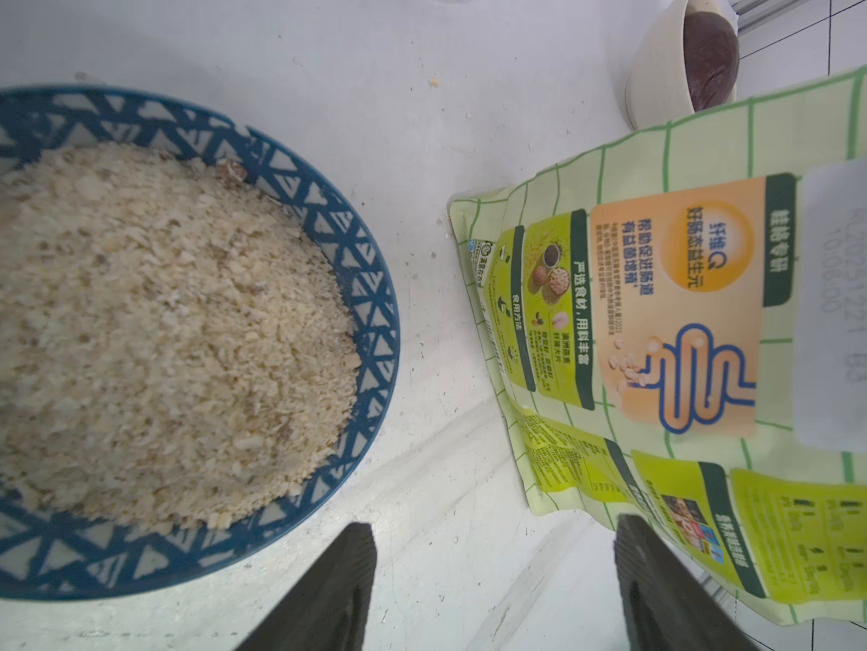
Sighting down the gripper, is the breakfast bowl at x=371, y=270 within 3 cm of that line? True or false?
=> false
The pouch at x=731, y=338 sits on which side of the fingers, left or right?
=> right
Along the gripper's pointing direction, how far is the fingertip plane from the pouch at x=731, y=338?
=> 3.1 cm
